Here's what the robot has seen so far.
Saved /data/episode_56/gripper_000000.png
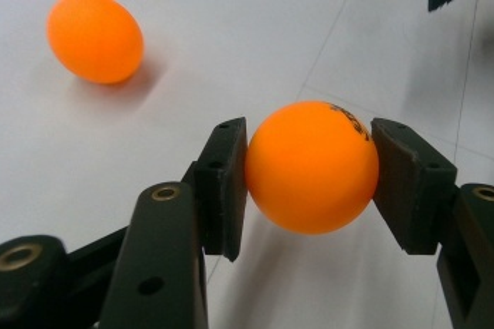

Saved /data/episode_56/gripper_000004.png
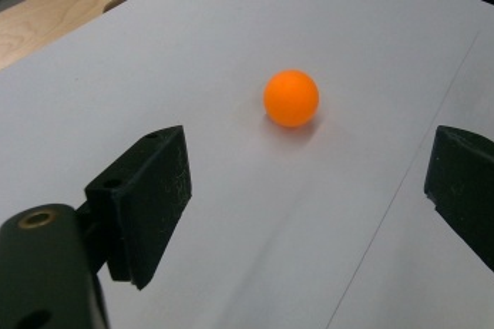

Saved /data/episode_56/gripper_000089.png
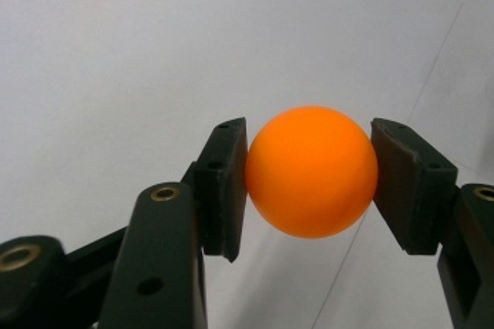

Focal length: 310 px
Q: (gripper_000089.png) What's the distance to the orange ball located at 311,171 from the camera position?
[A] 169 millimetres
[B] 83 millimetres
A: B
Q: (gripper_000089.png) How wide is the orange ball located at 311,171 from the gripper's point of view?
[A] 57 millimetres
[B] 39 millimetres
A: B
